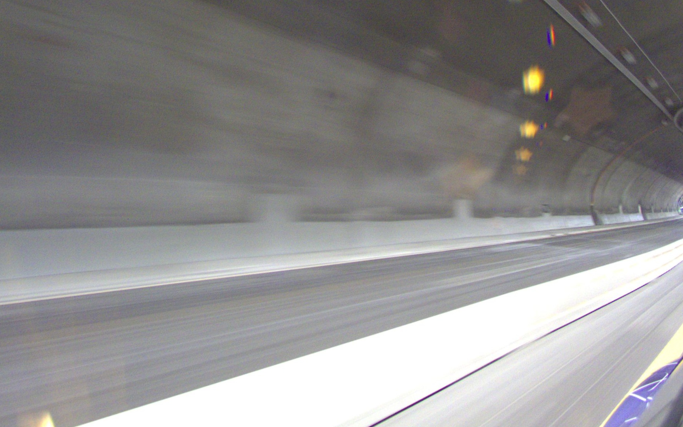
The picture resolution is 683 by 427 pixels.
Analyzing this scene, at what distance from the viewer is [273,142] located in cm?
1053

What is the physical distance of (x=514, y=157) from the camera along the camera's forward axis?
64.6ft

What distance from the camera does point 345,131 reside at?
12.0 meters

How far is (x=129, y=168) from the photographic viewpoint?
8.29m

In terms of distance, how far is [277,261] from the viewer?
9.49 meters

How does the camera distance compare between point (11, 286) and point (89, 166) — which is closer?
point (11, 286)

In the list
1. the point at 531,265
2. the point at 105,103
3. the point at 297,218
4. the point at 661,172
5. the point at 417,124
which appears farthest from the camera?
the point at 661,172

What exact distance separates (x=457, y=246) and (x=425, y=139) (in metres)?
4.07

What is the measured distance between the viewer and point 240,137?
32.4ft

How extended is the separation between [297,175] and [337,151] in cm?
165

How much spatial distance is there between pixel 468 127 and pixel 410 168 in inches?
131

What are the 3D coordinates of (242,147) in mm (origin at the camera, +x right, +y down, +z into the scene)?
(-2605, -1670, 9978)

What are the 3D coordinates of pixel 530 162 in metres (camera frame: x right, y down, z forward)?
(10.30, -2.69, 21.10)

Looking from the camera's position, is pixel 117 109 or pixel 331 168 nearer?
pixel 117 109

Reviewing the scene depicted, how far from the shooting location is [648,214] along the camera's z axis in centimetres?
4608

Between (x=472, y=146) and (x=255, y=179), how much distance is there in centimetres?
1055

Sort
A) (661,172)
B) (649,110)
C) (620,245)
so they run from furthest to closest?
(661,172) > (649,110) > (620,245)

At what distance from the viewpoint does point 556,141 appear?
70.4 ft

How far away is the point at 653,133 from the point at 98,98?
35.4 metres

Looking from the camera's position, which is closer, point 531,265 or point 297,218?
point 531,265

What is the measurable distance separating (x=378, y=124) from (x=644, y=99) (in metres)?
18.3

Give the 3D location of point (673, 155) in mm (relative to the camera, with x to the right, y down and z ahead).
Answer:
(33636, -5707, 39367)

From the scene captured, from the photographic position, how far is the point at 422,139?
14.5 m
